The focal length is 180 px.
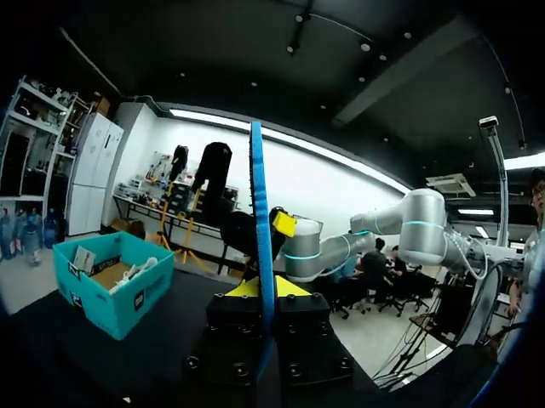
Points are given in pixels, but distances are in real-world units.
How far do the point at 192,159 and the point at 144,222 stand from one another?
1597mm

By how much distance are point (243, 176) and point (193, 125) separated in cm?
153.4

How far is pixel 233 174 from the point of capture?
316.2cm

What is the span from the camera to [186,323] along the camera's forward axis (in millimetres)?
434

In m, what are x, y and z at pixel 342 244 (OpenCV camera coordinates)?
(0.215, 0.108, 0.501)

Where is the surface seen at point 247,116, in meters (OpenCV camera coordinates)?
(-0.410, -1.623, 2.848)

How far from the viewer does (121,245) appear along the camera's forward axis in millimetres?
577

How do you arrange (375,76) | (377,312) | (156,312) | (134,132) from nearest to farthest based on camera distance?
(156,312) → (375,76) → (377,312) → (134,132)

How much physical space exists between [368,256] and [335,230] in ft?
3.408

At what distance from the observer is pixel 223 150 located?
212.6 cm

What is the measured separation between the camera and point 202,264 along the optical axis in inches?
107.62

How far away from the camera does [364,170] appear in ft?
10.244

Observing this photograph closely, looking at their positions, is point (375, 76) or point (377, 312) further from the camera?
point (377, 312)

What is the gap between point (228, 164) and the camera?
2.229 metres

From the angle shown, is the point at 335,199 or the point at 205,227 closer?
the point at 205,227

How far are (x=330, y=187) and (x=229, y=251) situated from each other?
2.284 metres

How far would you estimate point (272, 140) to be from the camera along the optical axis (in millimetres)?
3249
